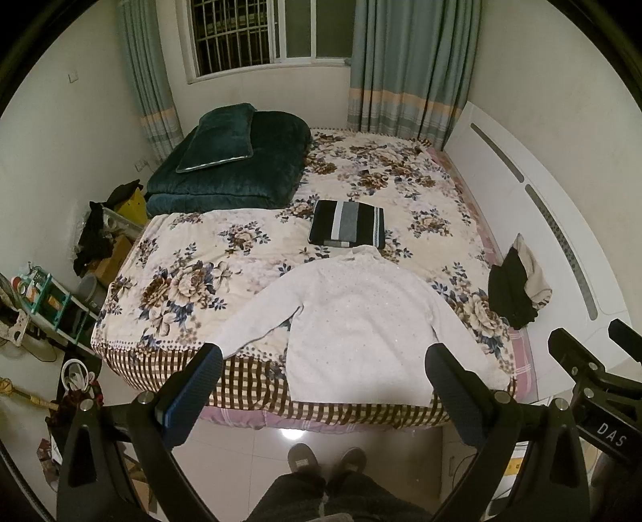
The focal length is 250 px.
depth at the cream blanket at [192, 257] (millimeters)	922
distance between the matching pillow at [218, 138] and the glossy white headboard at [533, 224] (millimeters)	1584
front-most of the white knitted sweater at [353, 317], the surface at [160, 178]	white knitted sweater at [353, 317]
more distant: the glossy white headboard at [533, 224] or the matching pillow at [218, 138]	matching pillow
straight-line distance the white knitted sweater at [353, 317] to the surface at [202, 199] (millimeters)	889
